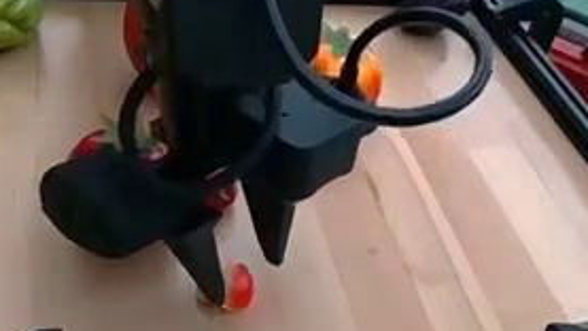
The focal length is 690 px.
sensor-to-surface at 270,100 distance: 32.7 cm
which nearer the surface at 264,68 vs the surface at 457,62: the surface at 264,68
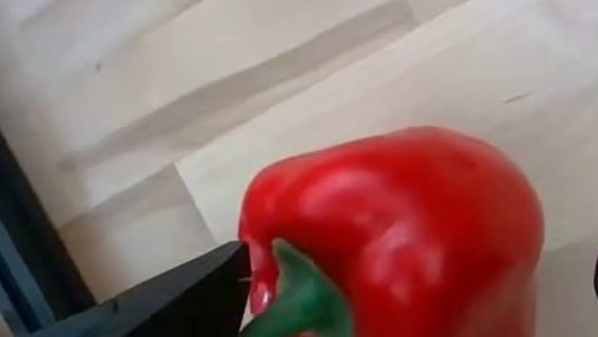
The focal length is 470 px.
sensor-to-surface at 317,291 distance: 9.6 cm
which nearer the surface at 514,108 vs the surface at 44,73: the surface at 514,108
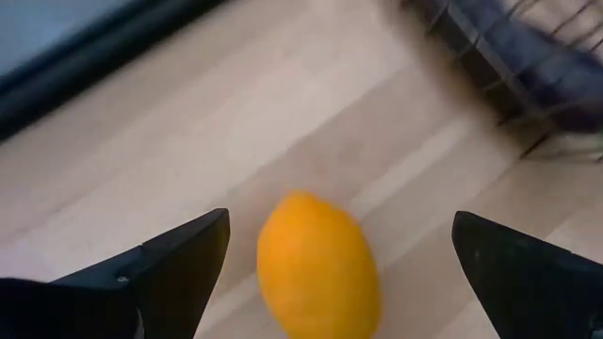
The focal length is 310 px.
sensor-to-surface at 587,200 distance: 19.2 cm
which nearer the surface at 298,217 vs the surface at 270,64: the surface at 298,217
